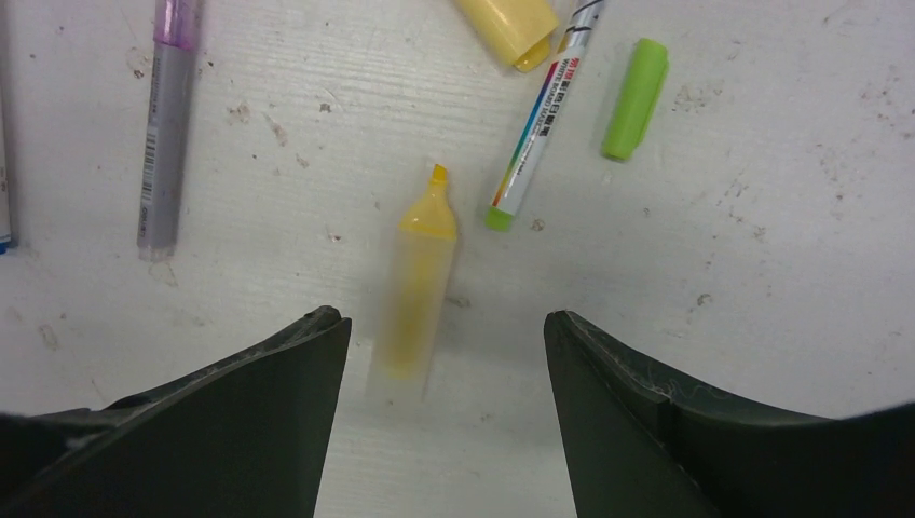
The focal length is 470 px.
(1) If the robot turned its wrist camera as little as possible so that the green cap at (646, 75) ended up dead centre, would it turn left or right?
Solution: right
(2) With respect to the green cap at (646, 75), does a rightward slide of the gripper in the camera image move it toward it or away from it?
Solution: toward it
